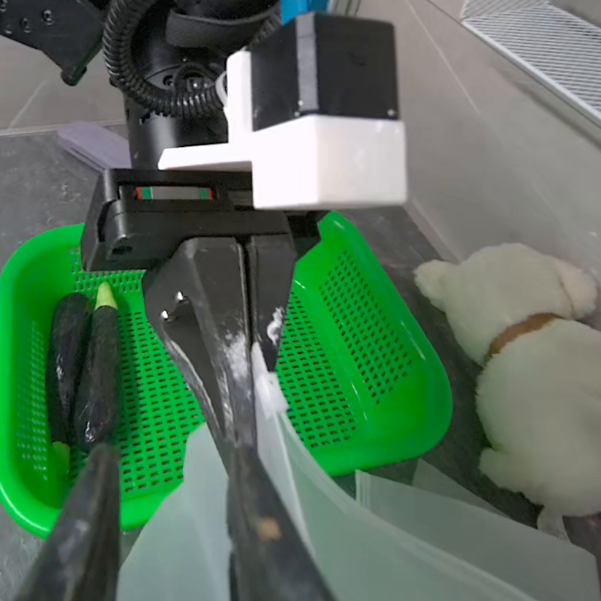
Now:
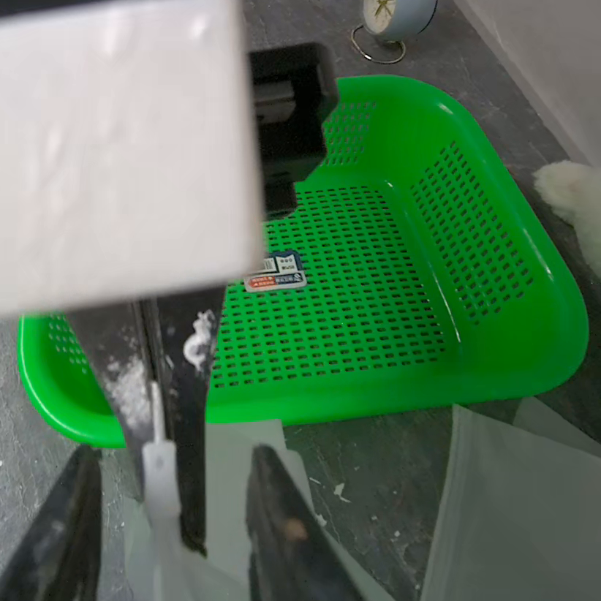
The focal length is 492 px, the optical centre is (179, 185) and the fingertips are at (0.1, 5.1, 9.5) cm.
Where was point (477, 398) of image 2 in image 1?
[376, 463]
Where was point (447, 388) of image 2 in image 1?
[355, 459]
